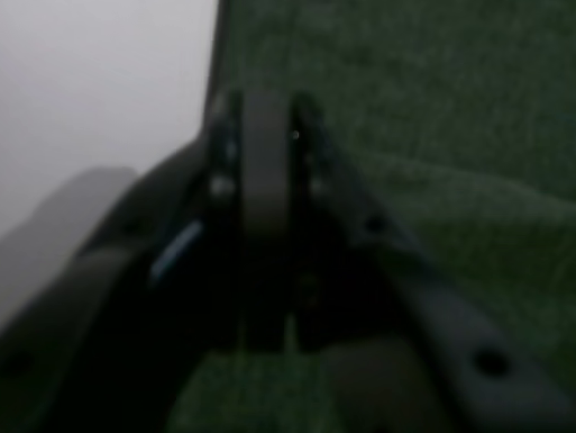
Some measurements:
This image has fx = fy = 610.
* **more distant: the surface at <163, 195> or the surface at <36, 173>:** surface at <36, 173>
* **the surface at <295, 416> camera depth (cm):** 19.8
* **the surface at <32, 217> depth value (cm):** 17.7
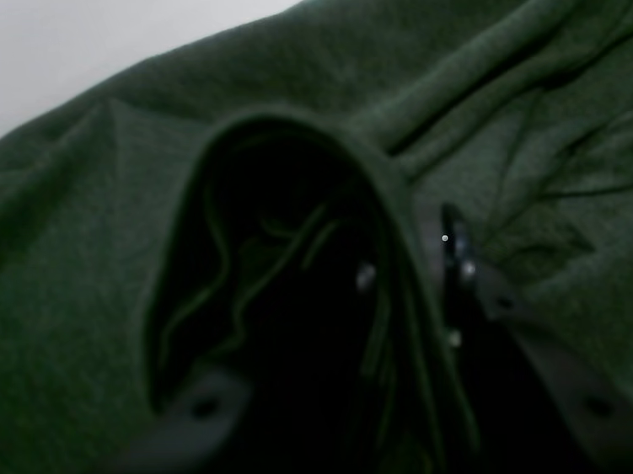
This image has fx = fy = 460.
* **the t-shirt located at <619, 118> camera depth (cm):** 13.6
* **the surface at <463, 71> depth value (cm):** 13.9
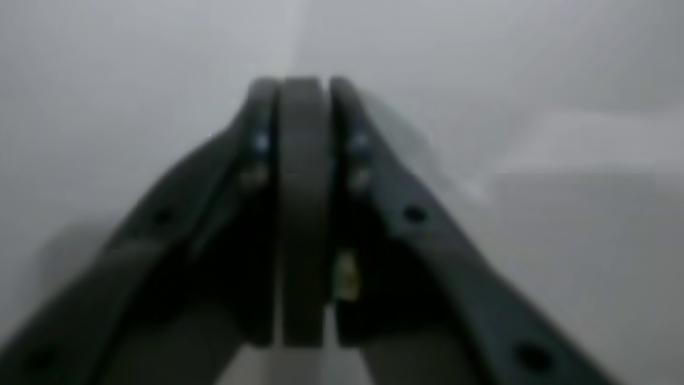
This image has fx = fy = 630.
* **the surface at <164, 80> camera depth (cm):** 11.7
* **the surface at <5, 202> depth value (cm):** 12.3
